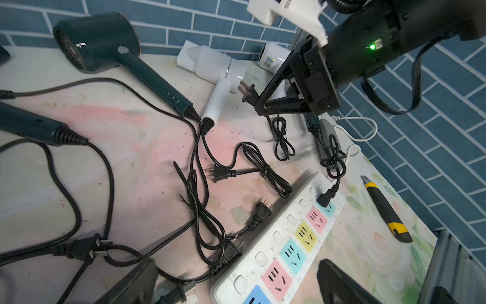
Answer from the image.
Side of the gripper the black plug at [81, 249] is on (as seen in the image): left
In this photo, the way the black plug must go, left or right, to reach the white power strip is right.
